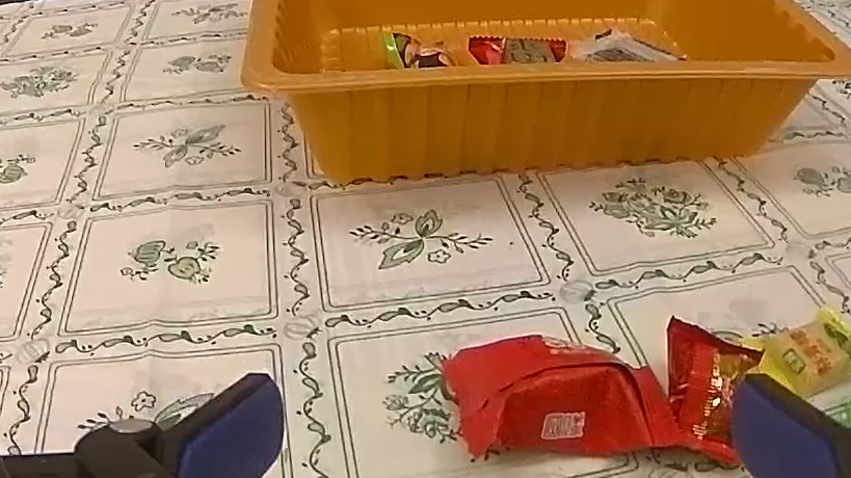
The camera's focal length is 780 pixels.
1. Suppose something hits the large red packet @ (559,401) on the side opposite the small red candy @ (707,370). Does the large red packet @ (559,401) move left or right in the image?
Right
2. Someone meant to say 'the left one' of the yellow candy @ (817,353) and the large red packet @ (559,401), as the camera sees them, but said 'the right one' by mistake. Which did they intend, the large red packet @ (559,401) or the yellow candy @ (817,353)?
The large red packet
3. Panning which way, right or left, would be sensible if you want the yellow candy @ (817,353) centred in the shot?
Right
4. Should a centred tool travel away from or towards the left side of the frame to grab the small red candy @ (707,370)?
Away from
